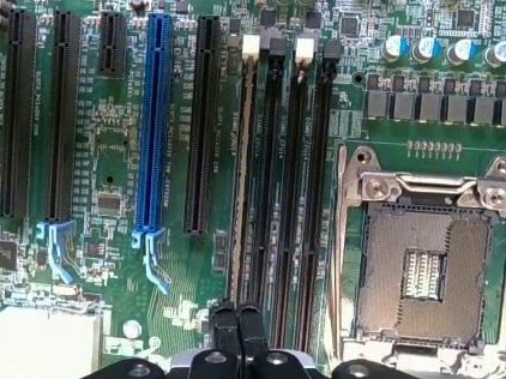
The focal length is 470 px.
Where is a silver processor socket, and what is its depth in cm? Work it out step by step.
Position in the image: (433, 254)
Edge pixels: (424, 371), (439, 175)
Apparent size = sqrt((439 - 424)**2 + (371 - 175)**2) = 197 px
Actual size ~ 8.1 cm
Depth = focal length * actual size / apparent size = 470 * 8.1 / 197 = 19.3 cm
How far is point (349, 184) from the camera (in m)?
0.20
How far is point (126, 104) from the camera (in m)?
0.20
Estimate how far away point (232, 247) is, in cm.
20.1
